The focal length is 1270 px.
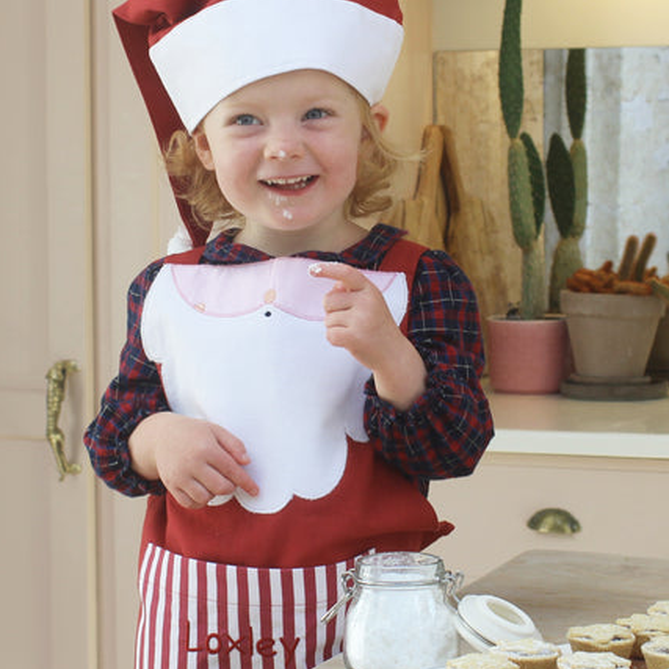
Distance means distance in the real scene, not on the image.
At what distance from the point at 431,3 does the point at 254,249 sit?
1555 millimetres

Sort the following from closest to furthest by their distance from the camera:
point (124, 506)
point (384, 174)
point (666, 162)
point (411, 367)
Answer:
point (411, 367)
point (384, 174)
point (124, 506)
point (666, 162)

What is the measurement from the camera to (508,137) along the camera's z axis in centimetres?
246

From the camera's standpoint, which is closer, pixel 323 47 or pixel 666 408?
pixel 323 47

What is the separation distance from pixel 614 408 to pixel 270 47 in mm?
1244

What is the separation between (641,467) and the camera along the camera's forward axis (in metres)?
1.84

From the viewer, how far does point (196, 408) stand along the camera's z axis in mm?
1068

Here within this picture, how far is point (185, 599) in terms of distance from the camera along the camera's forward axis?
1.02 m

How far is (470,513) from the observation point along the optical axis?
190cm

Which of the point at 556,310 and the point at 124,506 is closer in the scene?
the point at 124,506

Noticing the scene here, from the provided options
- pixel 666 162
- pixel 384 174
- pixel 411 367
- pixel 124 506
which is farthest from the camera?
pixel 666 162

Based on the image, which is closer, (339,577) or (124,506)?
(339,577)

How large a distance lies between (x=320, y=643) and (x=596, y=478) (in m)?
0.95

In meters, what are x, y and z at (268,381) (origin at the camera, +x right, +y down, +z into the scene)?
(-0.05, 0.04, 1.03)

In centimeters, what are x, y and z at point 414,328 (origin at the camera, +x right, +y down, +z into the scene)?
(7, -1, 108)

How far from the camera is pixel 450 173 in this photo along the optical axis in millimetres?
2438

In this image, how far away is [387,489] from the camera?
3.45 feet

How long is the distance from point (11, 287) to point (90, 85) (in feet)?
1.11

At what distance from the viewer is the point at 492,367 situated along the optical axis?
232 centimetres

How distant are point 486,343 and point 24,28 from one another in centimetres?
106

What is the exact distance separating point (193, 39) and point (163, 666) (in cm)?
52

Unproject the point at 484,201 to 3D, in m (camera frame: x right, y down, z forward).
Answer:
(0.29, -0.26, 2.50)

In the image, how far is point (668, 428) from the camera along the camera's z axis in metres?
1.89
